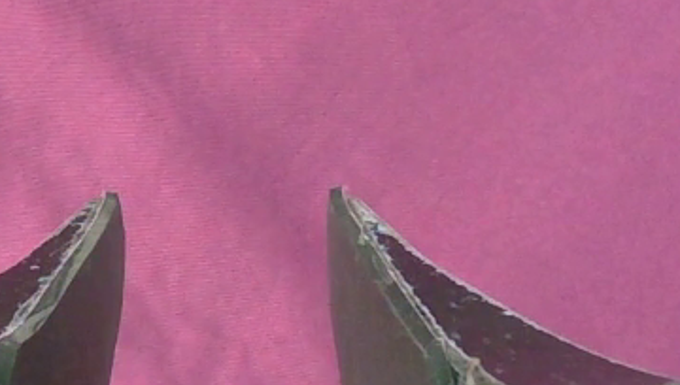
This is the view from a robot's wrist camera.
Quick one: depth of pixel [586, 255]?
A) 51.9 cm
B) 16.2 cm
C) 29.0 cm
C
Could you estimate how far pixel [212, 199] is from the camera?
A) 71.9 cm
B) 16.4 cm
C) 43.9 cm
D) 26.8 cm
D
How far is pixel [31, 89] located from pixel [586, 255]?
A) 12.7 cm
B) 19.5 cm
B
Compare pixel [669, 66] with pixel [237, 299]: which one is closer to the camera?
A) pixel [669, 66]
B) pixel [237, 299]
B
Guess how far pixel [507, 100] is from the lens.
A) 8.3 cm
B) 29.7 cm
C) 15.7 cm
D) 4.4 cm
B
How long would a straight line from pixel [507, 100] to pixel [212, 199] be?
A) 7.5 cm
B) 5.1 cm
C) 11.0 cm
C
